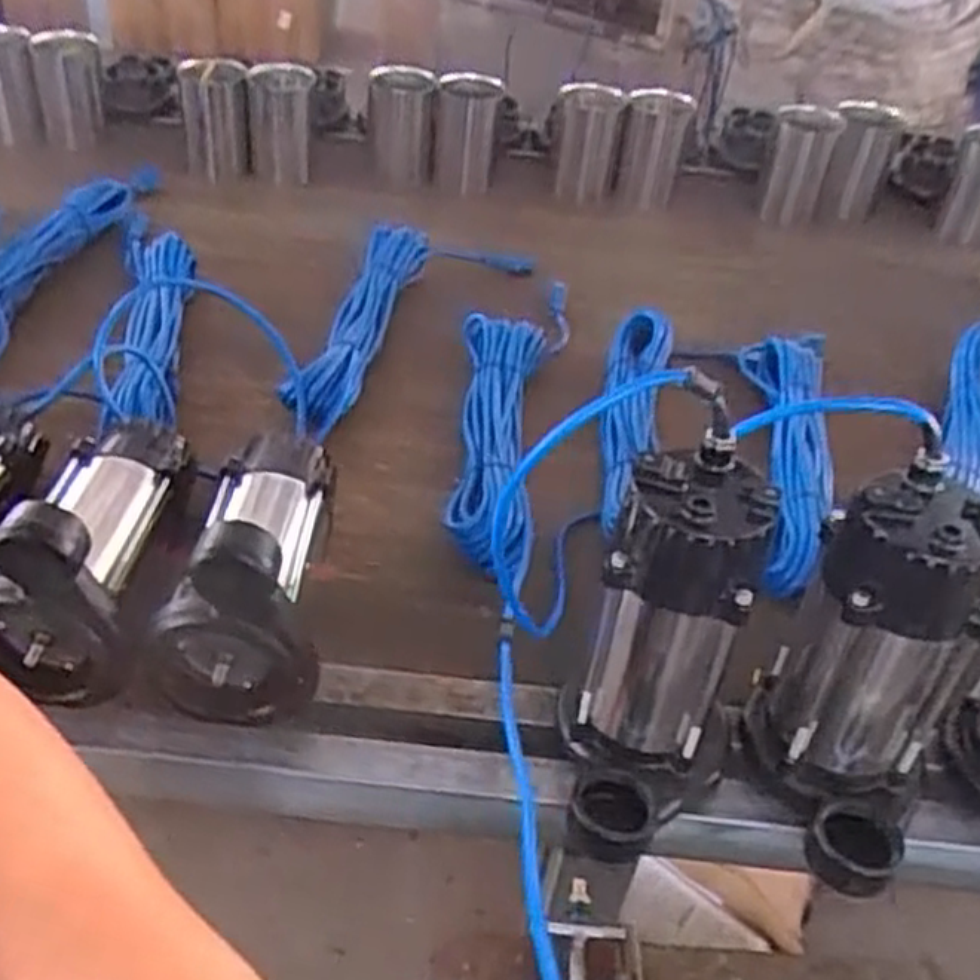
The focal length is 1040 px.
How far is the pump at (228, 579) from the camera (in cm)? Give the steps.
Opposite edges: (258, 435), (232, 724)
True span ≈ 21.9 cm
Span in pixels = √((258 − 232)² + (724 − 435)²) = 290 px
Distance = focal length × true span ÷ span in pixels = 1040 × 21.9 ÷ 290 = 78.5 cm
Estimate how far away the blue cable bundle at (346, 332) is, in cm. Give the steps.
Opposite edges: (419, 230), (299, 428)
True span ≈ 24.5 cm
Span in pixels = √((419 − 299)² + (428 − 230)²) = 232 px
Distance = focal length × true span ÷ span in pixels = 1040 × 24.5 ÷ 232 = 109.8 cm
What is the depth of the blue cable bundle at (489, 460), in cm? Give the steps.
Opposite edges: (506, 317), (487, 575)
True span ≈ 24.6 cm
Span in pixels = √((506 − 487)² + (575 − 317)²) = 259 px
Distance = focal length × true span ÷ span in pixels = 1040 × 24.6 ÷ 259 = 98.8 cm
